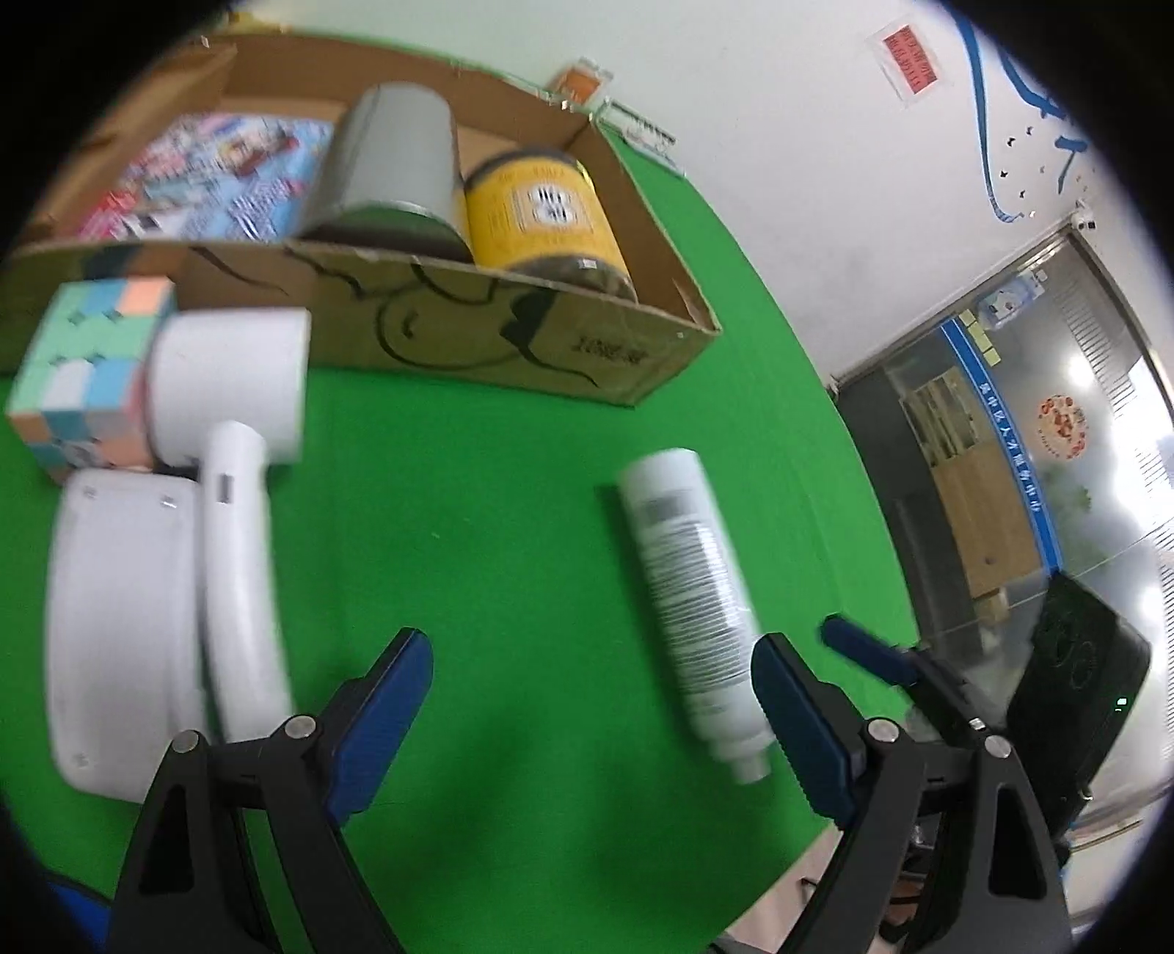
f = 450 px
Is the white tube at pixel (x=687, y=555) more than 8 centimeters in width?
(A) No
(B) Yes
(A)

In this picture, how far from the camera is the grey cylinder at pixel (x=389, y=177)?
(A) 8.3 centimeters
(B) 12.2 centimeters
(B)

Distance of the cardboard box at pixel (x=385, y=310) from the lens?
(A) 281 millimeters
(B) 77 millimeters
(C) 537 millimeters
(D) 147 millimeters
(D)

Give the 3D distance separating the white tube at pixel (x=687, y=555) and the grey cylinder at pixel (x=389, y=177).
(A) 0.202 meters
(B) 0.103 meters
(A)

